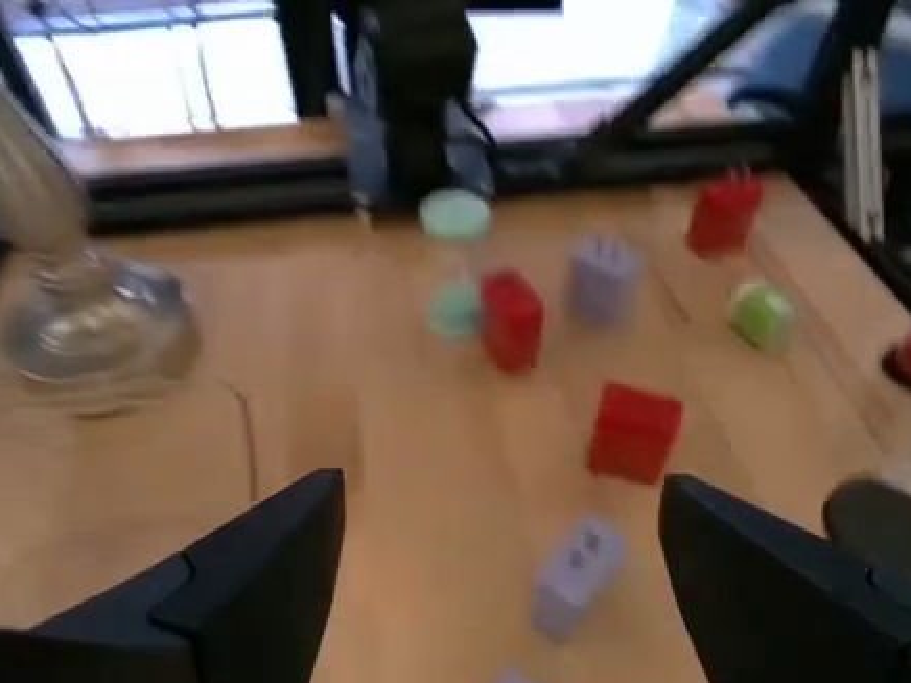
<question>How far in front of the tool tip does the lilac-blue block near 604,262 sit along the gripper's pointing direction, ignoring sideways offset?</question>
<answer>37.7 cm</answer>
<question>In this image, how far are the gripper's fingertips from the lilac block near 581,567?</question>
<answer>23.7 cm</answer>
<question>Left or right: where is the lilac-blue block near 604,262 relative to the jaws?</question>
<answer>right</answer>
